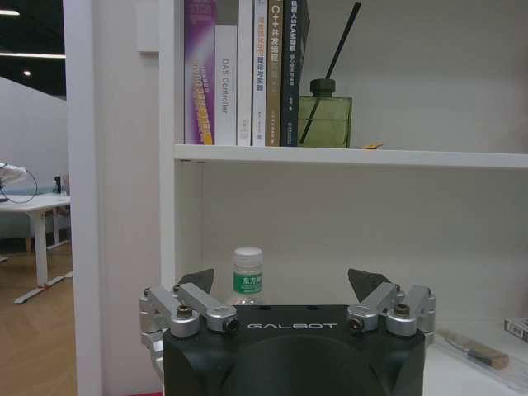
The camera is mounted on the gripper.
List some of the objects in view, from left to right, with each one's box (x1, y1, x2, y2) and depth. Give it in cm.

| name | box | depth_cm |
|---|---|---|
| white desk | [0, 194, 70, 304] | 257.4 |
| purple book | [185, 0, 216, 145] | 44.6 |
| white book | [214, 25, 237, 146] | 46.2 |
| clear plastic bottle | [227, 248, 265, 305] | 44.5 |
| white book | [237, 0, 253, 146] | 44.5 |
| white book | [252, 0, 268, 147] | 44.9 |
| brown book | [266, 0, 283, 147] | 44.6 |
| black book | [280, 0, 310, 147] | 44.7 |
| green glass diffuser bottle | [298, 78, 352, 148] | 52.3 |
| white desk | [423, 319, 528, 396] | 51.7 |

